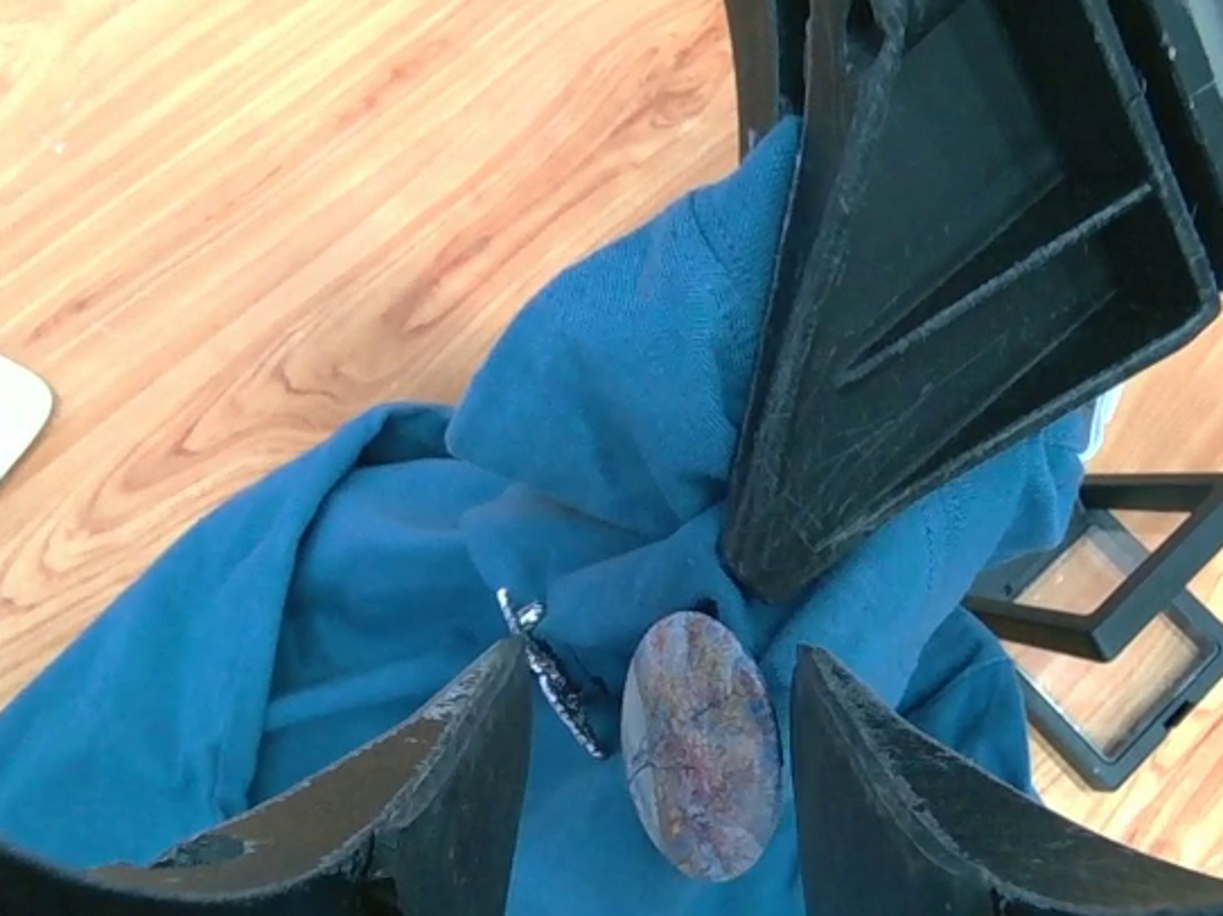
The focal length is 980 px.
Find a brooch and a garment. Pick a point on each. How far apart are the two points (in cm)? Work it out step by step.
Brooch: pixel (700, 745), depth ≈ 15.2 cm
Garment: pixel (373, 565), depth ≈ 28.3 cm
Gap across the image ≈ 9.4 cm
Depth gap = 28.3 − 15.2 = 13.1 cm
Straight-line distance = √(gap across the image² + depth gap²) = √(9.4² + 13.1²) = 16.1 cm
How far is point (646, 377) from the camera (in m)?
0.145
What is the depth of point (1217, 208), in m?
0.129
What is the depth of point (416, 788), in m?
0.090
